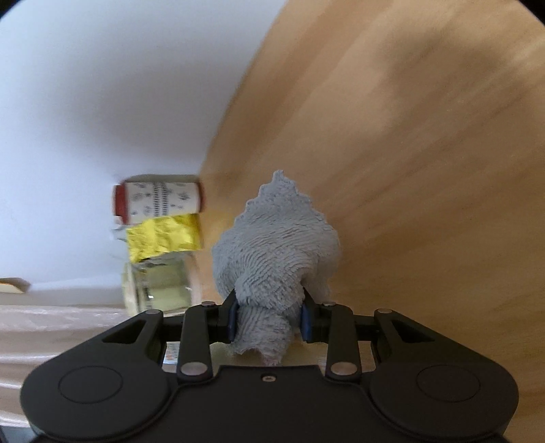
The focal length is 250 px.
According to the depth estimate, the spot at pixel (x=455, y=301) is 11.6 cm from the camera.
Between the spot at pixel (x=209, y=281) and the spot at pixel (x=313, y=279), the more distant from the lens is the spot at pixel (x=209, y=281).
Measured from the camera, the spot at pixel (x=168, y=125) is 37.3 cm away.
